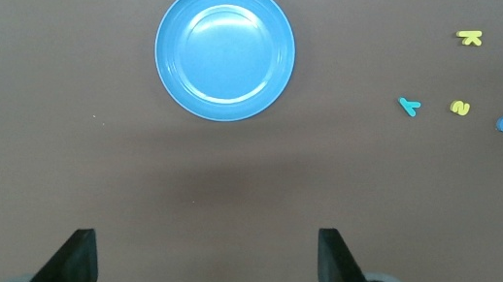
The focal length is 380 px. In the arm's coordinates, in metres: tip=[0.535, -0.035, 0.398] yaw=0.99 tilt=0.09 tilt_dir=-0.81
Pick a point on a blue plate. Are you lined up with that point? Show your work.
Blue plate: at (225, 38)
Where the gripper would land: (230, 90)
Offset right in the picture ≈ -0.005 m
Offset up in the picture ≈ 0.077 m
Picture right, in the arm's axes = (cos(yaw), sin(yaw)) = (cos(0.99), sin(0.99)) = (0.549, 0.836)
Picture up, in the arm's axes = (-sin(yaw), cos(yaw)) = (-0.836, 0.549)
Move = offset right × picture right + offset up × picture up = -0.005 × (0.549, 0.836) + 0.077 × (-0.836, 0.549) = (-0.067, 0.038) m
New position = tip + move = (0.535, -0.035) + (-0.067, 0.038) = (0.468, 0.003) m
Distance to move = √((-0.067)² + 0.038²) = 0.077 m
Lined up (within 0.02 m)? 0.077 ≥ 0.02, so no
